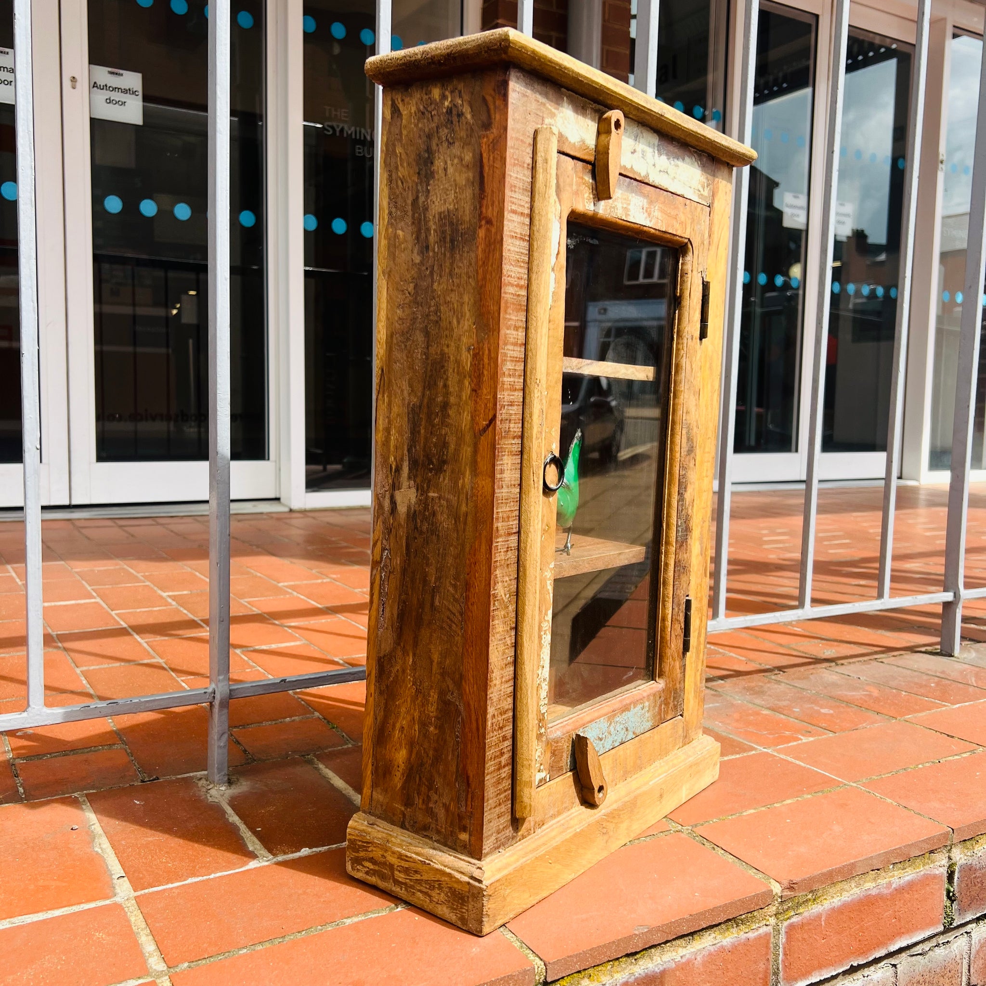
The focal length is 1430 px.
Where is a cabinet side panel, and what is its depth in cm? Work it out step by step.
Location: (435, 454)
Opposite edges: (423, 832), (447, 81)
Span in pixels = √((447 − 423)² + (832 − 81)²) = 751 px
Physical span ≈ 50.6 cm
Distance from the camera = focal length × physical span / span in pixels = 1430 × 50.6 / 751 = 96.3 cm
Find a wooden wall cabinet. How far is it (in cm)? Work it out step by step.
Location: (484, 444)
Opposite edges: (505, 920), (553, 50)
Span in pixels = √((553 − 505)² + (920 − 50)²) = 871 px
Physical span ≈ 59.8 cm
Distance from the camera = focal length × physical span / span in pixels = 1430 × 59.8 / 871 = 98.2 cm
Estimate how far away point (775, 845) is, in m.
1.074
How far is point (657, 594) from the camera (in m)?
1.142
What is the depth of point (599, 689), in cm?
108.3
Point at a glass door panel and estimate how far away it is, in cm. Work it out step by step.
Location: (611, 462)
Opposite edges: (596, 699), (619, 234)
Span in pixels = √((619 − 596)² + (699 − 234)²) = 466 px
Physical span ≈ 34.9 cm
Distance from the camera = focal length × physical span / span in pixels = 1430 × 34.9 / 466 = 107.1 cm
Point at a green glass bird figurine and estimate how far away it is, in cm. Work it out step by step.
Location: (569, 491)
Opposite edges: (565, 553), (580, 428)
Span in pixels = √((580 − 565)² + (553 − 428)²) = 126 px
Physical span ≈ 9.1 cm
Distance from the camera = focal length × physical span / span in pixels = 1430 × 9.1 / 126 = 103.3 cm
